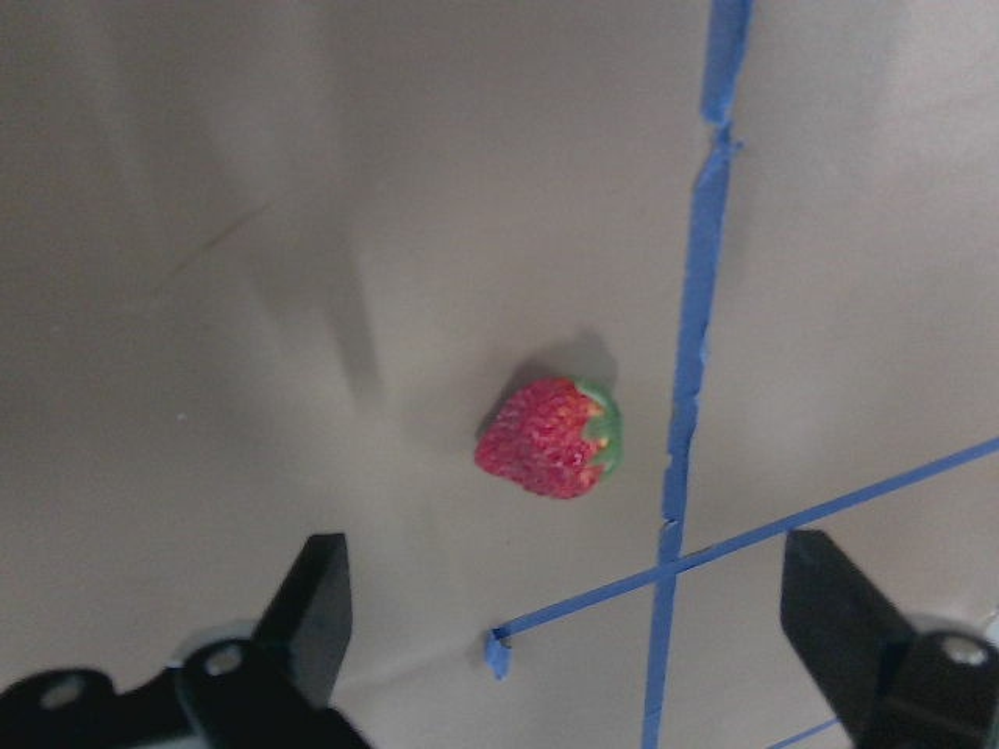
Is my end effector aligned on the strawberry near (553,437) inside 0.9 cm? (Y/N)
N
